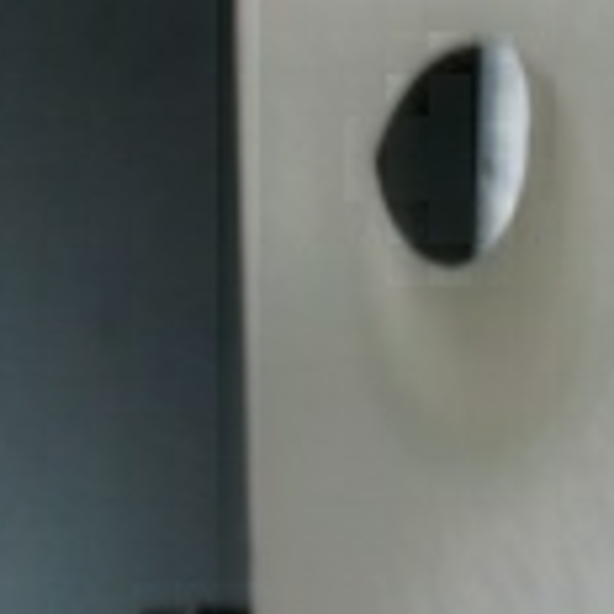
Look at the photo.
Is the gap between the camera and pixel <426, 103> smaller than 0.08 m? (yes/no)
No

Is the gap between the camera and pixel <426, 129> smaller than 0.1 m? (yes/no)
No

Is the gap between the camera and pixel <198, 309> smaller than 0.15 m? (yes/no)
No

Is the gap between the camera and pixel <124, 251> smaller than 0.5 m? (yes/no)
Yes

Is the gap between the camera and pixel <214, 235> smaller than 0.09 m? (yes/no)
No

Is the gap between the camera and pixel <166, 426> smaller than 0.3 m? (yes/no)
Yes

